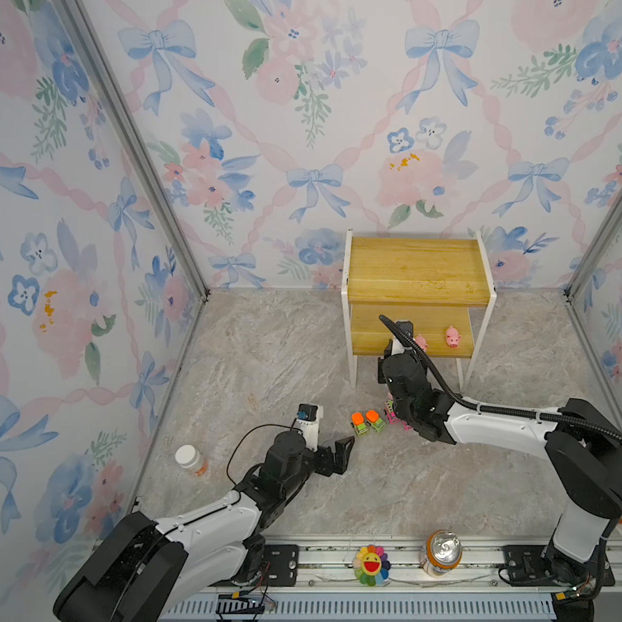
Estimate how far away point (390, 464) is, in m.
0.887
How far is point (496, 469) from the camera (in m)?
0.882
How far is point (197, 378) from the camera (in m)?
1.028
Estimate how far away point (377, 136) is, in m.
0.897
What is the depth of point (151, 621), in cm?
43.7
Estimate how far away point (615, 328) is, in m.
1.063
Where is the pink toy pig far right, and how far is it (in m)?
(453, 335), 0.882 m
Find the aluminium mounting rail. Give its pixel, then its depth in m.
(340, 578), 0.747 m
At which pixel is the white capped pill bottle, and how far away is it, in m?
(188, 456), 0.819 m
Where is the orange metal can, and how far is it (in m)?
(442, 550), 0.677 m
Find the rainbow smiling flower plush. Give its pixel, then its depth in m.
(372, 564), 0.751 m
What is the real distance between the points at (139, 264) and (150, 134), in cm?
29.8
